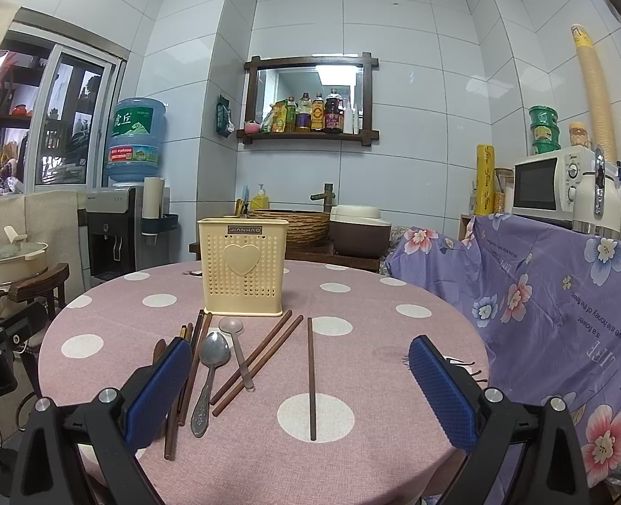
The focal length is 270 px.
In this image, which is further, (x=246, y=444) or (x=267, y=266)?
(x=267, y=266)

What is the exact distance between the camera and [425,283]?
877 millimetres

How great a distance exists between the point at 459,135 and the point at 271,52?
1.21 meters

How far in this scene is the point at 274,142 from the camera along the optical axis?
55.75 inches

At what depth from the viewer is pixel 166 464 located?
5.24 inches

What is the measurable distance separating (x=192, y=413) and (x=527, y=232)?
996 millimetres

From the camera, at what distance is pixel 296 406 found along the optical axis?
8.99 inches

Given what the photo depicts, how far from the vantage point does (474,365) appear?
29.0 cm

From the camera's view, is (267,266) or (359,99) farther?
(359,99)

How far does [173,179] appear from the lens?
111.7cm

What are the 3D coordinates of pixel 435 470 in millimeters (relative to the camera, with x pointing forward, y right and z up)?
(150, 106, -178)

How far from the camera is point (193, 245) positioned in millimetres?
1081

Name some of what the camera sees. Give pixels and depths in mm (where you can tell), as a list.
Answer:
- upright utensil holder (243, 268): 411 mm
- table (387, 329): 405 mm
- chopsticks (187, 373)

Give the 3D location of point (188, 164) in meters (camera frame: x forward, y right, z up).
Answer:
(1.095, -0.548, 0.405)

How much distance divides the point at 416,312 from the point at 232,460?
0.42m

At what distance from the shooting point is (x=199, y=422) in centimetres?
18.7

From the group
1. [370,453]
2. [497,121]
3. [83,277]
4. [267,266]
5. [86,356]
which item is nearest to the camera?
[370,453]

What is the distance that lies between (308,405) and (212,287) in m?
0.26
